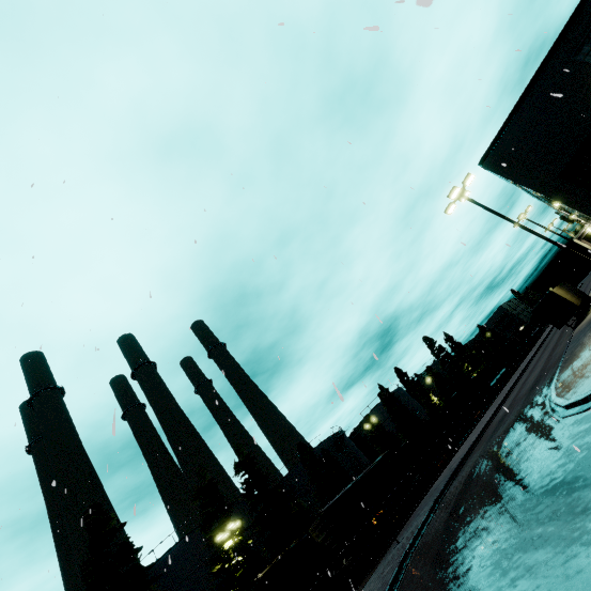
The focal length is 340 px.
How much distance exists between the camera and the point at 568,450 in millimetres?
10446

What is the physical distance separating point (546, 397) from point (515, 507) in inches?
464

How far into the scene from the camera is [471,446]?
30.1 m

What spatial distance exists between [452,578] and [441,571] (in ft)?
5.80

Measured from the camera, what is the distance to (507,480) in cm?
1378

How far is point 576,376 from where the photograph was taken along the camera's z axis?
1569 cm

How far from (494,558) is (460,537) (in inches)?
198

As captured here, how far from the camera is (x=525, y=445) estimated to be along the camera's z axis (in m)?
15.6

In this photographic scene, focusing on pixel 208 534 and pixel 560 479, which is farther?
pixel 208 534

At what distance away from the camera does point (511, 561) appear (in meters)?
8.17

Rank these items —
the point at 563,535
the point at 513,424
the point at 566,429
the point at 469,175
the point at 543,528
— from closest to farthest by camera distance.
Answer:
the point at 563,535 → the point at 543,528 → the point at 566,429 → the point at 469,175 → the point at 513,424

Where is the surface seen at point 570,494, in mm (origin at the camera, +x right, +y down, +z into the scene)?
(6618, 4749, 8147)

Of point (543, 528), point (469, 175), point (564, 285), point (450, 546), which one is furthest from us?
point (564, 285)

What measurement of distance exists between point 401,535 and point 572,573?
23.0m

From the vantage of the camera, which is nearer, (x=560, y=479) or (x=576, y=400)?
(x=560, y=479)

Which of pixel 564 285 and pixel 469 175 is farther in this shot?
pixel 564 285

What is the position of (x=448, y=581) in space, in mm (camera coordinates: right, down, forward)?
(4813, 8925, 10797)

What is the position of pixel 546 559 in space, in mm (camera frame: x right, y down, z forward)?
(5101, 5320, 6913)

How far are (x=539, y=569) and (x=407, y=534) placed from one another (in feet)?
63.0

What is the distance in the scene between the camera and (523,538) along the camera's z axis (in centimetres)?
857

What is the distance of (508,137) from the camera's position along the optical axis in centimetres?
1287

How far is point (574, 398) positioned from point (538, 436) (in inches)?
112

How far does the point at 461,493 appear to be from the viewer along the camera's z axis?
19.9m
